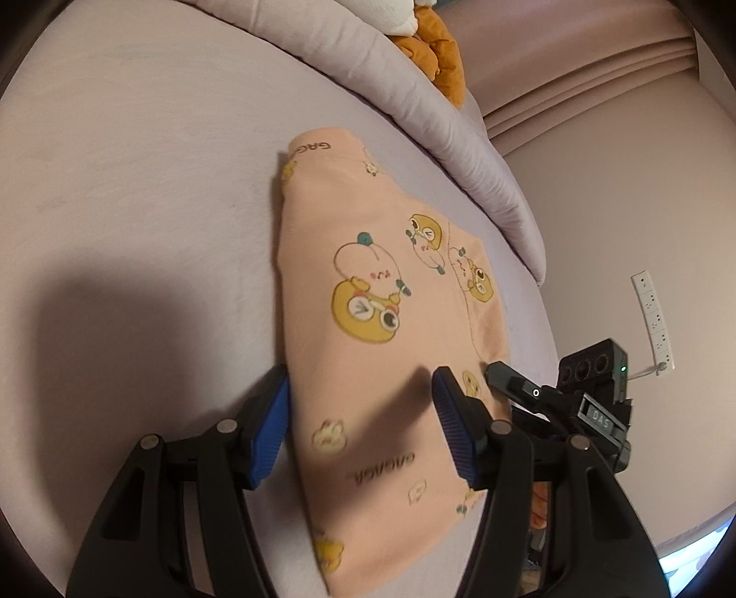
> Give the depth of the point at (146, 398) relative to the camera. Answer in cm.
7 cm
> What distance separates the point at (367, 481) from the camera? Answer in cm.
9 cm
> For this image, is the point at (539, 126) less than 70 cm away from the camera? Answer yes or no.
No
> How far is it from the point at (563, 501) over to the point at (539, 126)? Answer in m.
1.62 m
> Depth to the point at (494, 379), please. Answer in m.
0.17 m
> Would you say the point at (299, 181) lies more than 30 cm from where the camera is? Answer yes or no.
No
